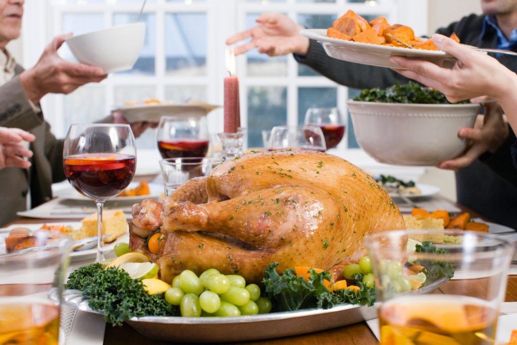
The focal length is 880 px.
Q1. Distance of the white ceramic bowl at pixel (411, 130) from the lens in m?
A1. Around 1.59 m.

Q2. How far off is the plate of roasted sweet potato at pixel (375, 42) from whoever took this picture in m?
A2. It's roughly 1.44 m from the lens.

Q3. From the camera, how far is the white dinner plate at pixel (374, 50) in m?
A3. Roughly 1.42 m from the viewpoint.

Q4. Okay, the roast turkey at pixel (266, 215) versus the stemmed wine glass at pixel (99, 164): which one's closer to the camera?
A4. The roast turkey, it seems.

Q5. How far away from the viewer does point (382, 272) sit in m?
A5. 0.94 m, roughly.

Q6. Which one is less deep in the scene, point (351, 206) or point (448, 72)?
A6. Point (351, 206) is closest.

